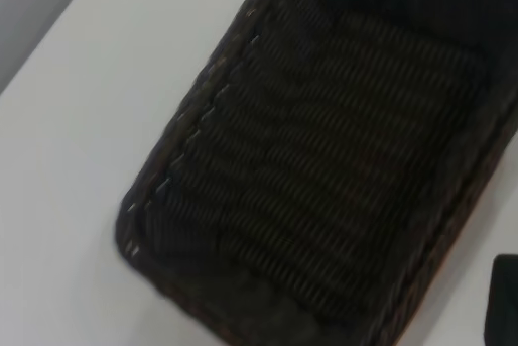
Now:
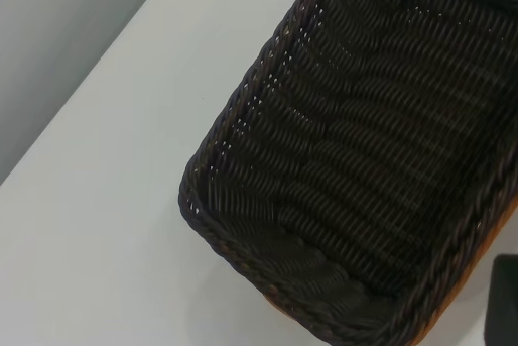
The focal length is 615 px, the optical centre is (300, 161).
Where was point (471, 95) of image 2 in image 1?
[406, 119]
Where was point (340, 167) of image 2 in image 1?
[281, 196]
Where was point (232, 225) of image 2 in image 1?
[174, 263]
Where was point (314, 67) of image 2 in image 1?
[251, 94]
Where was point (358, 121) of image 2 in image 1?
[297, 148]
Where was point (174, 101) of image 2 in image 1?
[99, 131]
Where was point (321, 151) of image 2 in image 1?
[261, 180]
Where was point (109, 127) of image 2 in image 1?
[26, 161]
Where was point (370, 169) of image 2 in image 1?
[312, 197]
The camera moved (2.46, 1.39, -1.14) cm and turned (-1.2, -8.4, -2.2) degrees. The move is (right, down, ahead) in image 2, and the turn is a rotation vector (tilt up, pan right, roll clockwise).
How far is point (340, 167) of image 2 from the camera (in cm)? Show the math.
Same point in image 1: (281, 196)
Lens distortion: small
With the camera's turn undone = (281, 196) rotated by (1.2, 8.4, 2.2) degrees = (370, 184)
Parallax in x = 370 - 340 = 30 px
Pixels from centre = 370 - 300 = 70 px
Depth = (focal length * move right - pixels from centre * move ahead) / parallax = (615 * 2.46 - 70 * (-1.14)) / 30 = (1512.9 - (-79.8)) / 30 = 1592.7 / 30 = 53.1 cm
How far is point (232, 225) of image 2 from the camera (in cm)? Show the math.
Same point in image 1: (174, 263)
Lens distortion: small
With the camera's turn undone = (174, 263) rotated by (1.2, 8.4, 2.2) degrees = (263, 245)
Parallax in x = 263 - 232 = 31 px
Pixels from centre = 263 - 300 = -37 px
Depth = (focal length * move right - pixels from centre * move ahead) / parallax = (615 * 2.46 - (-37) * (-1.14)) / 31 = (1512.9 - 42.18) / 31 = 1470.72 / 31 = 47.4 cm
